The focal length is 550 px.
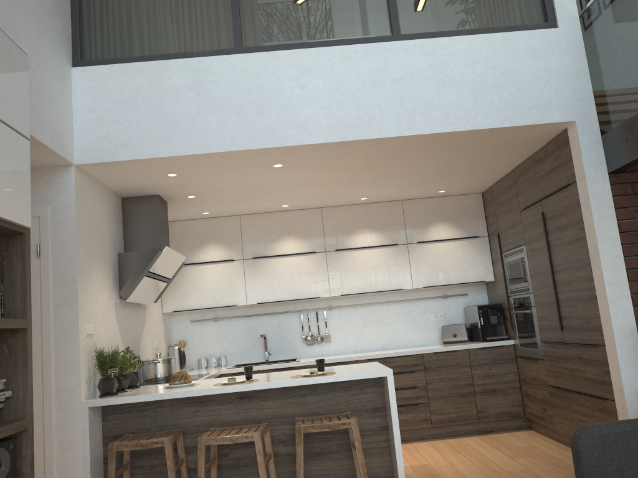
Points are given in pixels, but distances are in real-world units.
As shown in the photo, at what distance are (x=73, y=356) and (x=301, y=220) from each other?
2.84m

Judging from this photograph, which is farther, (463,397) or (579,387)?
(463,397)

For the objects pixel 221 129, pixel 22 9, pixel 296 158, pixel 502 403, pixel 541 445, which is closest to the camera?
pixel 22 9

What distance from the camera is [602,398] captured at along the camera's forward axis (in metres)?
3.82

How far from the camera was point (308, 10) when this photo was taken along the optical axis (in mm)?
3983

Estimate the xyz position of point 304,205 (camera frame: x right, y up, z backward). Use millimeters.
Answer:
(-144, 342, -5672)

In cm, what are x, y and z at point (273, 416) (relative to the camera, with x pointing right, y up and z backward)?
(-31, -119, -370)

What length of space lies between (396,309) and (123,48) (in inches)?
146

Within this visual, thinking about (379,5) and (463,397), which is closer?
(379,5)

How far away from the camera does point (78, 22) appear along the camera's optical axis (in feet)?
12.8

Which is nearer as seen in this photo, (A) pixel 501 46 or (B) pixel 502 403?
(A) pixel 501 46

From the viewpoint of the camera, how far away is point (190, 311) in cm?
576

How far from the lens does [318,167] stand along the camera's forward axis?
434 cm

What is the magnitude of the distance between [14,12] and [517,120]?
320 centimetres

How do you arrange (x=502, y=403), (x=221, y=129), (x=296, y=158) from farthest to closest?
(x=502, y=403) → (x=296, y=158) → (x=221, y=129)

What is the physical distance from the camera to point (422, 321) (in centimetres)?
599

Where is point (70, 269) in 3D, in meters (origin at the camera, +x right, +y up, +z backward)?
(-1.62, -0.20, -3.61)

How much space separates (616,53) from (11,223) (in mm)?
3678

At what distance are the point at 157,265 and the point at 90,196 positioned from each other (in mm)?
809

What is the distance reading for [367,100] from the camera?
383 cm

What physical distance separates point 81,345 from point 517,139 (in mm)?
3388

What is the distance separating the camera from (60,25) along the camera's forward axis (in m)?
3.70

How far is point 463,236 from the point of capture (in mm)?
5817
